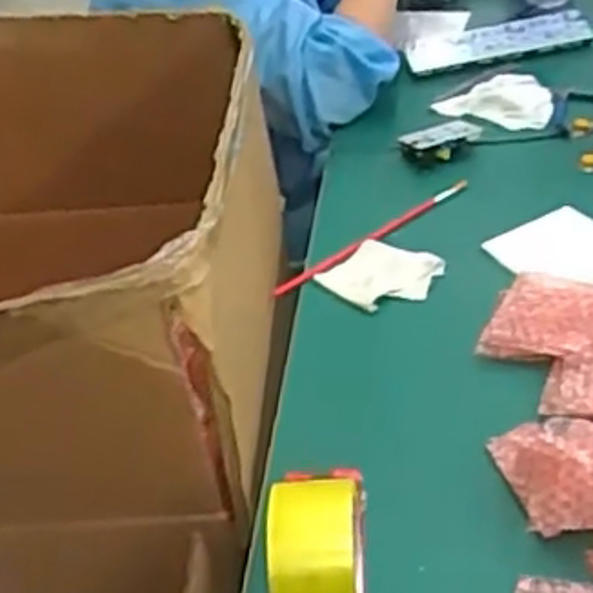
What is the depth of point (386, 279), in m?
1.068
